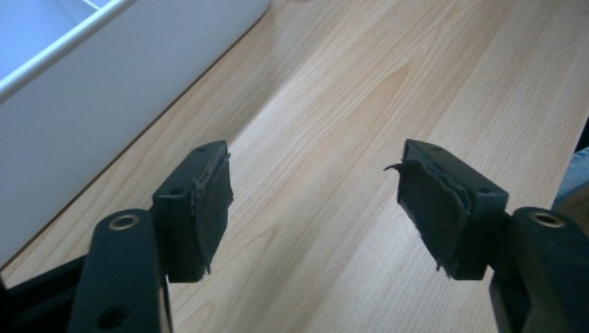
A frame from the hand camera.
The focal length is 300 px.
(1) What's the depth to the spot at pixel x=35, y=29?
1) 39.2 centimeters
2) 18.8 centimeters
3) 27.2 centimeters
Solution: 2
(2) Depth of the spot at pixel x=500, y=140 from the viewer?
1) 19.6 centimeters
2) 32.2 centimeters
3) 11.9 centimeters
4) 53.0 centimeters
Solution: 1
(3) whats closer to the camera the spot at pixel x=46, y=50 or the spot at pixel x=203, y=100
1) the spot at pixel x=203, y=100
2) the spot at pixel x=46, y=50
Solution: 2
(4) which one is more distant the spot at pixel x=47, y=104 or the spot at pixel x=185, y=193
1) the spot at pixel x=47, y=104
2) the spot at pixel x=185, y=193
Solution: 1
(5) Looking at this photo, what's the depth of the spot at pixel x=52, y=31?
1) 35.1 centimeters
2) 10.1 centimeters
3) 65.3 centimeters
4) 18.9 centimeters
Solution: 4
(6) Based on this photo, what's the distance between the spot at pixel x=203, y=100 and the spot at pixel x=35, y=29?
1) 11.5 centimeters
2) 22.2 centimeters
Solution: 1
